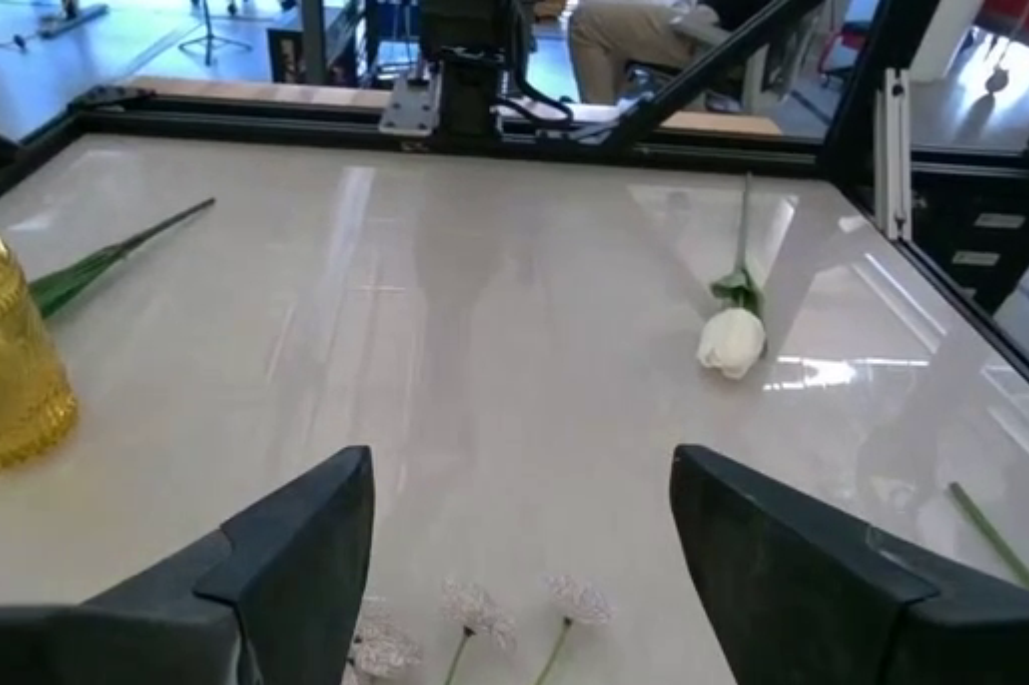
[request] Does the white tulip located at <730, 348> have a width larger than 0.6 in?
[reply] Yes.
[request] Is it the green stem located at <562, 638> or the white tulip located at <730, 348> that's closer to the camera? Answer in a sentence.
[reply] It's the green stem.
